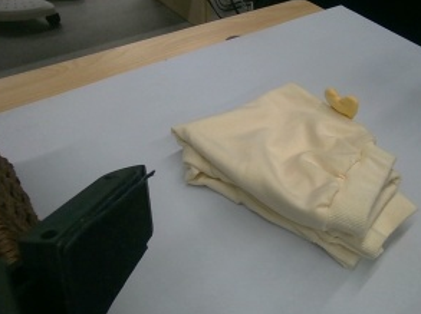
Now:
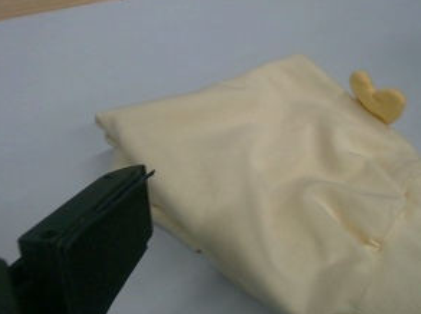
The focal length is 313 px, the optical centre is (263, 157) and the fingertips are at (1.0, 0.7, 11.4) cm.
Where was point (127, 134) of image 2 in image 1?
[193, 135]
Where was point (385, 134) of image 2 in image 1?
[349, 123]
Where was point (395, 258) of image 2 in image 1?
[353, 181]
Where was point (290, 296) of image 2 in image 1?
[296, 200]
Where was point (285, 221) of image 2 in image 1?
[291, 172]
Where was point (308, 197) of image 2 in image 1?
[302, 159]
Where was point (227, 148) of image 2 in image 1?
[252, 140]
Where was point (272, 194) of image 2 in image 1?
[282, 163]
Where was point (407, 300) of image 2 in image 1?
[359, 197]
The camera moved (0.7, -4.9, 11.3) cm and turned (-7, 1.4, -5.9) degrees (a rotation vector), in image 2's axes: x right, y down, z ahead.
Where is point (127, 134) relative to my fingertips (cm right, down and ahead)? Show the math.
In image 1: (193, 135)
Lens distortion: small
Without the rotation = (193, 135) rotated by (7, -1.4, 5.9) degrees = (188, 88)
Disparity in x = 188 - 127 = 61 px
Pixels from centre = 188 - 263 = -75 px
Depth = (focal length * move right - pixels from centre * move ahead) / disparity = (313 * 0.7 - (-75) * 11.3) / 61 = (219.1 - (-847.5)) / 61 = 1066.6 / 61 = 17.5 cm
Right of the camera = (x - centre x) * depth / focal length = (127 - 263) * 17.5 / 313 = -7.6 cm
Down from the camera = (y - centre y) * depth / focal length = (134 - 157) * 17.5 / 313 = -1.3 cm
Offset = (right, down, depth) - fingertips = (-7.6, -1.3, 17.5) - (1.0, 0.7, 11.4) = (-8.6, -2.0, 6.1) cm
Between the fingers? no
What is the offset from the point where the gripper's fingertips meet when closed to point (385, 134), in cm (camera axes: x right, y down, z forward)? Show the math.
In image 1: (349, 123)
Lens distortion: small
Without the rotation = (349, 123) rotated by (7, -1.4, 5.9) degrees = (347, 93)
Disparity in y = 93 - 134 = -41 px
Pixels from centre = 93 - 157 = -64 px
Depth = (focal length * move down - pixels from centre * move ahead) / disparity = (313 * (-4.9) - (-64) * 11.3) / (-41) = (-1533.7 - (-723.2)) / (-41) = -810.5 / (-41) = 19.8 cm
Right of the camera = (x - centre x) * depth / focal length = (385 - 263) * 19.8 / 313 = 7.7 cm
Down from the camera = (y - centre y) * depth / focal length = (134 - 157) * 19.8 / 313 = -1.5 cm
Offset = (right, down, depth) - fingertips = (7.7, -1.5, 19.8) - (1.0, 0.7, 11.4) = (6.7, -2.2, 8.4) cm
Between the fingers? no
